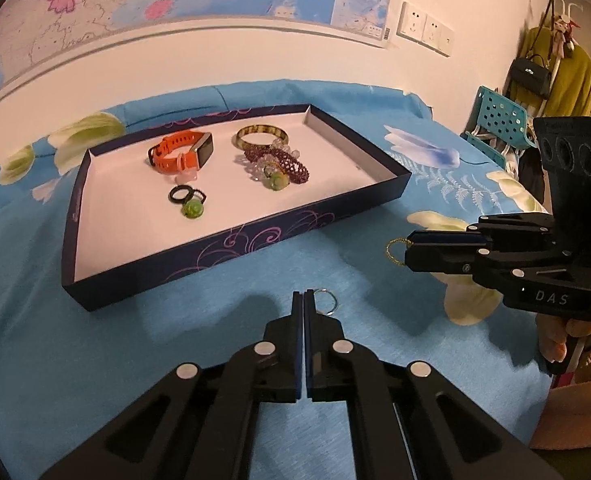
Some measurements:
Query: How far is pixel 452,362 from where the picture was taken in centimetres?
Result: ~13.0cm.
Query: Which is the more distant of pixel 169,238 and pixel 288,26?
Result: Pixel 288,26.
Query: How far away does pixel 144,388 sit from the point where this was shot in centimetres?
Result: ~9.9cm.
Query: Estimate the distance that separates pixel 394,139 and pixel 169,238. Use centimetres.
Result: ~33.9cm.
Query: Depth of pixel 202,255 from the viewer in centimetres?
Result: ~14.6cm.
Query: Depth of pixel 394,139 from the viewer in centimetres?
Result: ~34.3cm.
